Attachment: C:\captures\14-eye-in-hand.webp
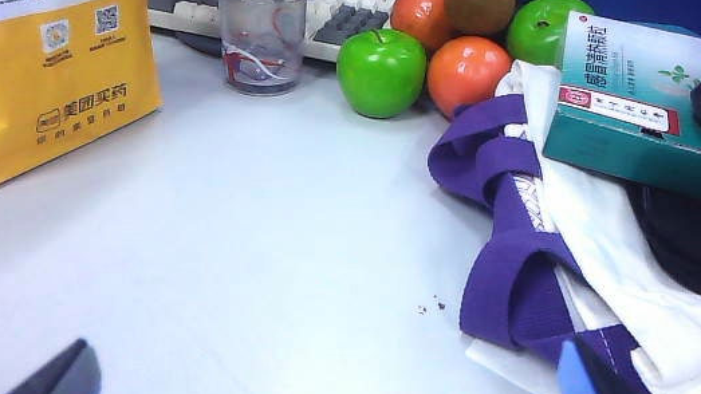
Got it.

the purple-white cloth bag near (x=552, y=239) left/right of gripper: right
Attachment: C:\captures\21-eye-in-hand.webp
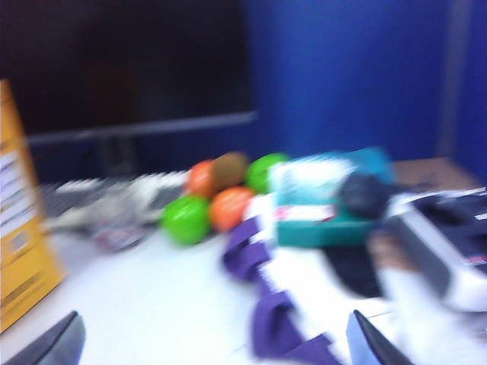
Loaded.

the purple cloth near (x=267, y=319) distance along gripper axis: 14.6 centimeters
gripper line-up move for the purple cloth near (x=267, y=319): right by 2.4 centimeters and down by 19.6 centimeters
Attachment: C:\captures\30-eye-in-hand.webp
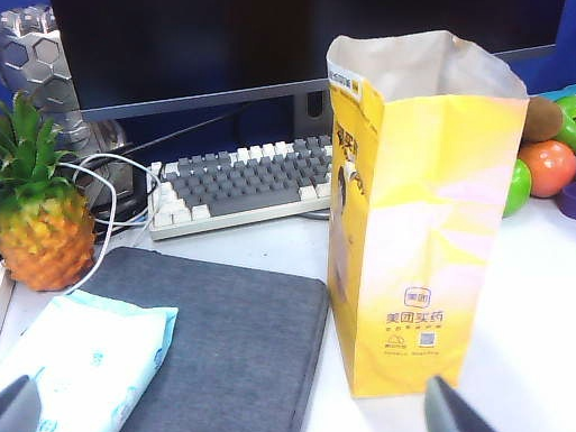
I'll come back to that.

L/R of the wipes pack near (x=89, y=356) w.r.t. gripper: left
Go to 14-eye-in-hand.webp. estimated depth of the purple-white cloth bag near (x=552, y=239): 32.5 centimeters
